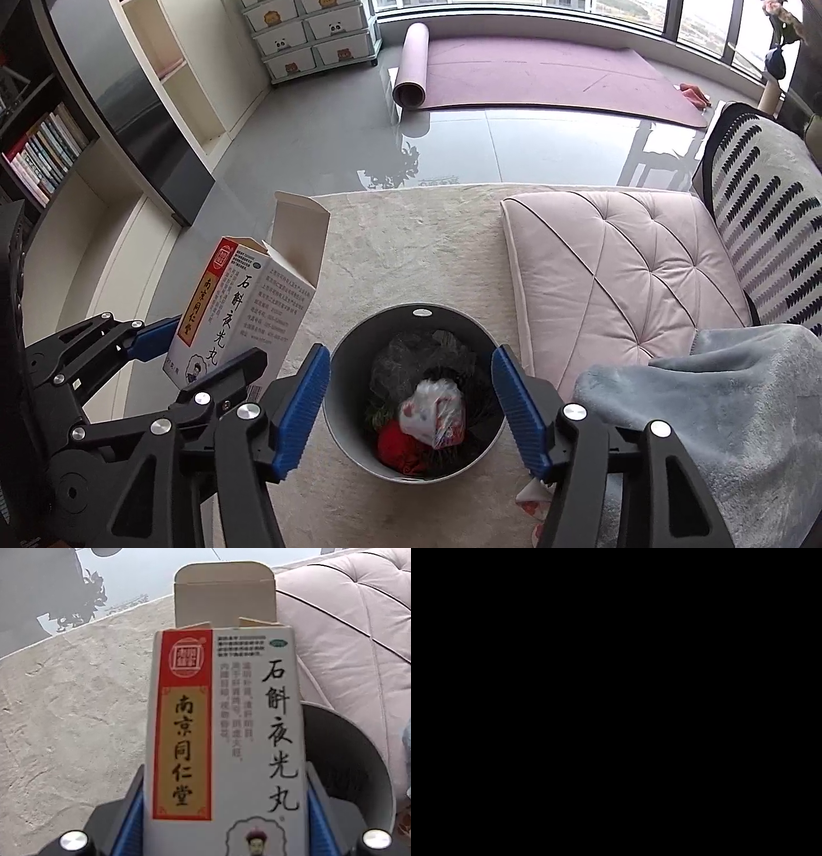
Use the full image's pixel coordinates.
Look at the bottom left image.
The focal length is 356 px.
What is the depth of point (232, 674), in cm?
11.1
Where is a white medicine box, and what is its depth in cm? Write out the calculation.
Location: (224, 756)
Opposite edges: (146, 737), (304, 730)
Apparent size = sqrt((304 - 146)^2 + (737 - 730)^2) = 158 px
Physical size ≈ 4.7 cm
Distance = focal length * physical size / apparent size = 356 * 4.7 / 158 = 10.6 cm
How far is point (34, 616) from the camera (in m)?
0.88
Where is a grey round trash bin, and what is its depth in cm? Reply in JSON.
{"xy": [351, 767], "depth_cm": 38.5}
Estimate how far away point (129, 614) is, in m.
0.84
